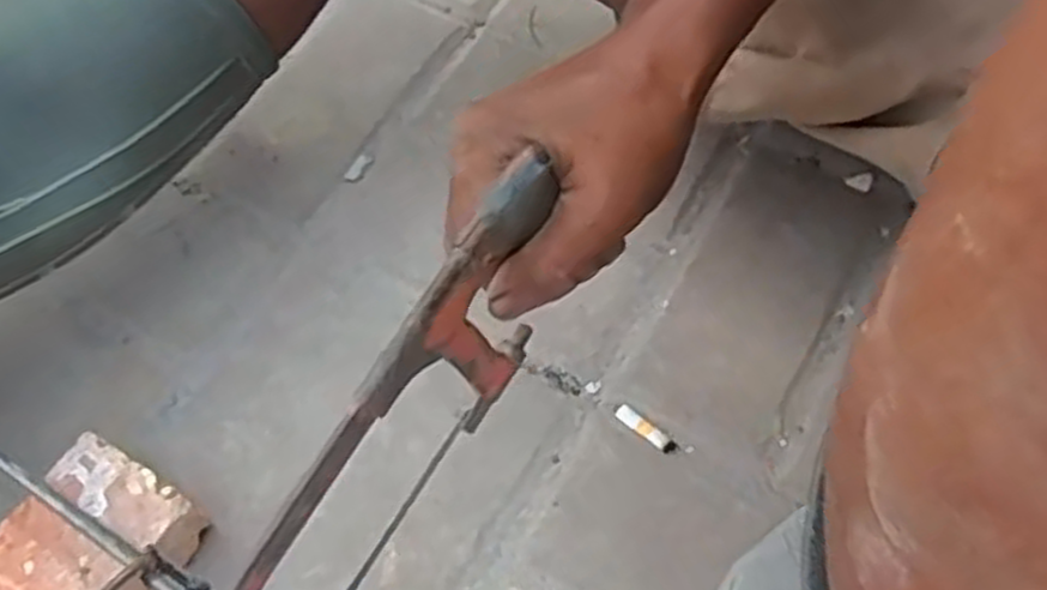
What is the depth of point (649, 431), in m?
0.515
